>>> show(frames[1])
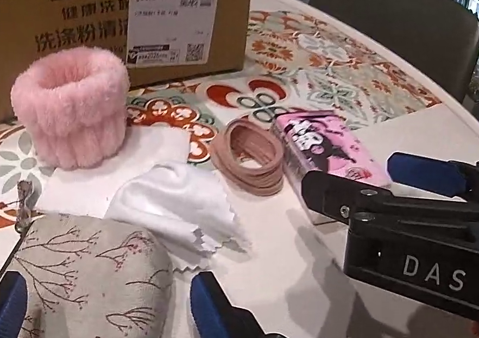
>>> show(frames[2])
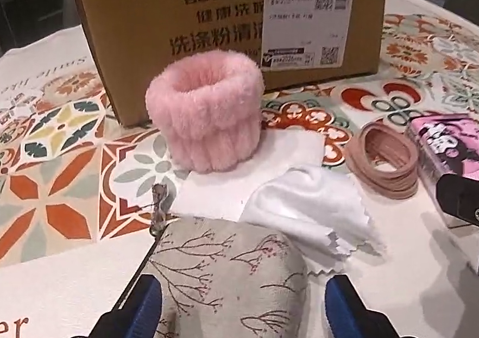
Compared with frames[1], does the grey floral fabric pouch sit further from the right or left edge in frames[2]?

left

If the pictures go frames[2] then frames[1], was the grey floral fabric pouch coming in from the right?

yes

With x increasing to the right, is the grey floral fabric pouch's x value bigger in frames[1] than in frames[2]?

no

